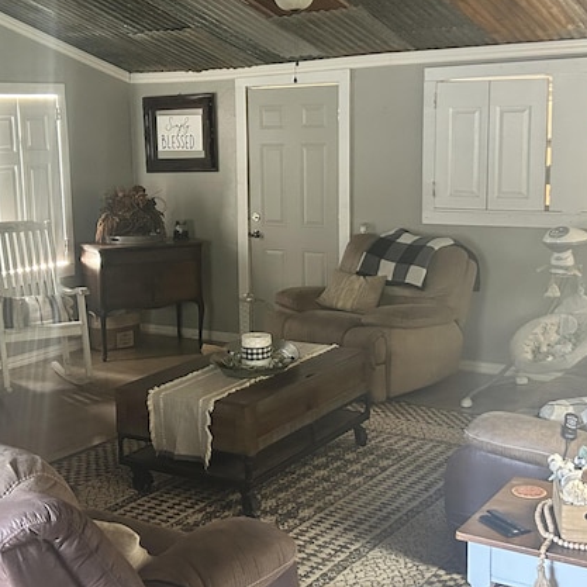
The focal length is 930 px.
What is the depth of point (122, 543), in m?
2.223
